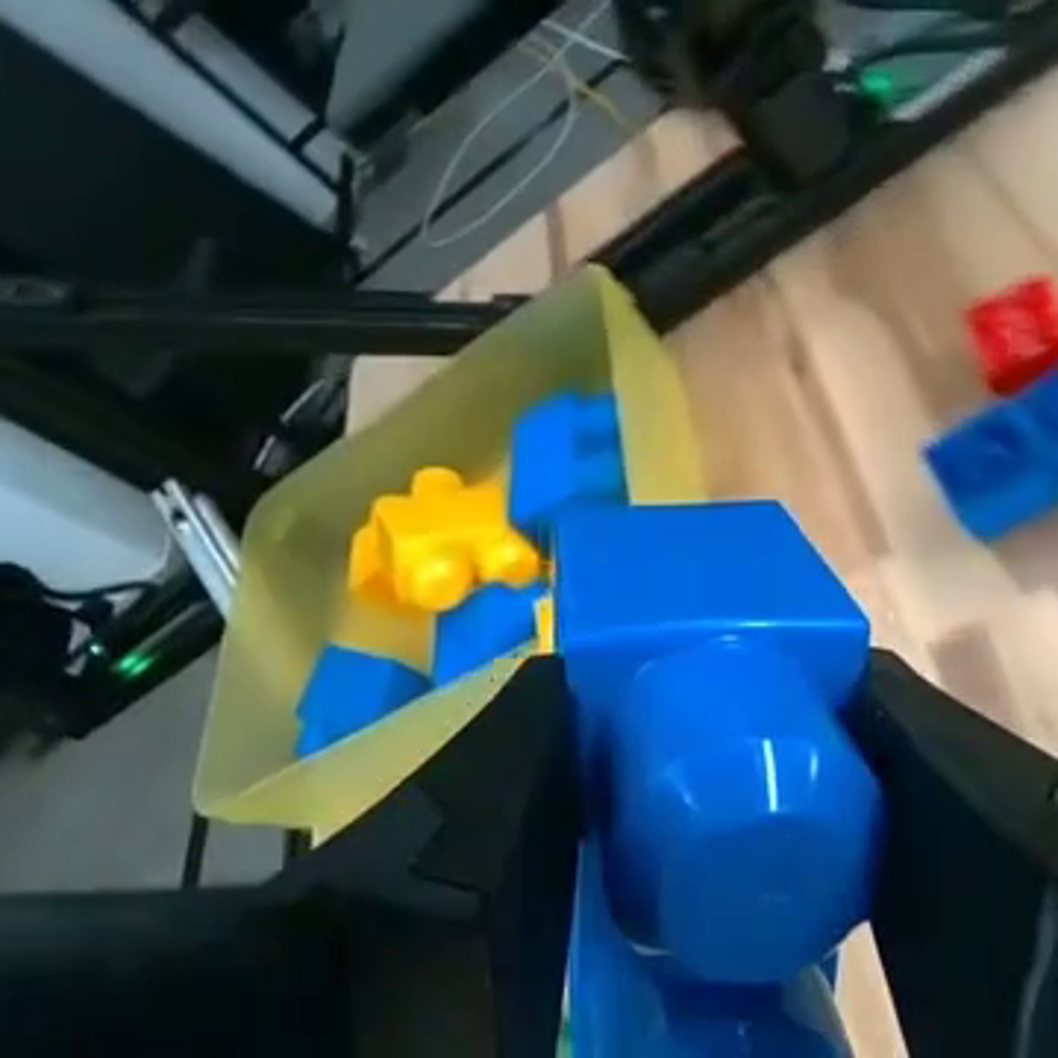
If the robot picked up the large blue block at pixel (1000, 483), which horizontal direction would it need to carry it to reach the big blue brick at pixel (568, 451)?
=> left
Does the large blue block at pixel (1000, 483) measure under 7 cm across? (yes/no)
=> Yes.
